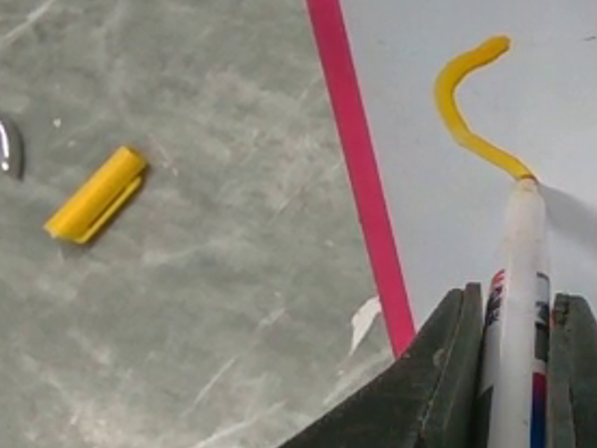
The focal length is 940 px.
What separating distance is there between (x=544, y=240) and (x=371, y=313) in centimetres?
17.8

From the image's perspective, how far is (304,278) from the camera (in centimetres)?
35.2

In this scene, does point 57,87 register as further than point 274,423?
Yes

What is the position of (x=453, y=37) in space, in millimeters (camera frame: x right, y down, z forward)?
(28, -34, 168)

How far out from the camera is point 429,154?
179 millimetres

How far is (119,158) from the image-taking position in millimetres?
377

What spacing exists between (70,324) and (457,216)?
0.751 feet

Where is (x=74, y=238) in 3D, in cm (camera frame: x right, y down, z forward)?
(-7.9, 0.5, 37.9)

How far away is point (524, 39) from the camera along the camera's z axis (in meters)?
0.164

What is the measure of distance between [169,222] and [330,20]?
21.2 cm

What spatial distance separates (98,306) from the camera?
1.240 feet

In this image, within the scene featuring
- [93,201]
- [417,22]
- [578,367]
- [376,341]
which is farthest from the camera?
[93,201]

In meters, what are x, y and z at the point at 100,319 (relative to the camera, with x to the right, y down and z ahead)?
(-0.069, 0.035, 0.376)

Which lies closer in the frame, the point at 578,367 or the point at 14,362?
the point at 578,367

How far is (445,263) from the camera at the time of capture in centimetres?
19.0

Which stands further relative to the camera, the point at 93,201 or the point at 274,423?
the point at 93,201

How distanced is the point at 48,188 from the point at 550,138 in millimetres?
263

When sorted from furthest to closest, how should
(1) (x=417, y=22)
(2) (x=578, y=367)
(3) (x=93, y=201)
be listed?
(3) (x=93, y=201), (1) (x=417, y=22), (2) (x=578, y=367)

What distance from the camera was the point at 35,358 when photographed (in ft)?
1.254

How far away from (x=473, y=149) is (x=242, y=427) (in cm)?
20.0

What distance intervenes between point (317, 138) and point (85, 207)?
8.8 centimetres

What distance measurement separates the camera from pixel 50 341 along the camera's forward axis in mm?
382

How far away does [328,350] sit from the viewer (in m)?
0.344
